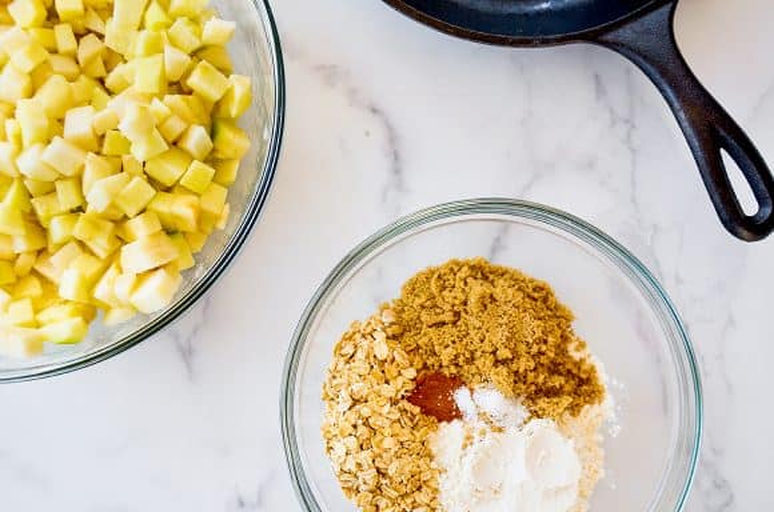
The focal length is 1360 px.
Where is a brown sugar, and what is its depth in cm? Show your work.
Location: (495, 336)
Edges: (402, 291), (602, 390)
Size in pixels = sqrt((602 - 402)**2 + (390 - 291)**2) = 223 px
Physical size ~ 9.0 cm
Distance from the camera = focal length * physical size / size in pixels = 1360 * 9.0 / 223 = 54.9 cm
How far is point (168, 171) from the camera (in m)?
0.533
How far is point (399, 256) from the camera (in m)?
0.584
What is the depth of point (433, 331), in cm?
54.9
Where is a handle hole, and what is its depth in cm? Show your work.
Location: (741, 186)
Edges: (722, 150), (754, 214)
Size in pixels = sqrt((754 - 722)**2 + (214 - 150)**2) = 72 px
Physical size ~ 3.1 cm
Distance from the camera = focal length * physical size / size in pixels = 1360 * 3.1 / 72 = 58.6 cm
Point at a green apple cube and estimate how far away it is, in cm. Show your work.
Location: (148, 254)
Edges: (122, 262), (176, 246)
Size in pixels = sqrt((176 - 122)**2 + (262 - 246)**2) = 56 px
Physical size ~ 2.2 cm
Distance from the camera = focal length * physical size / size in pixels = 1360 * 2.2 / 56 = 53.4 cm
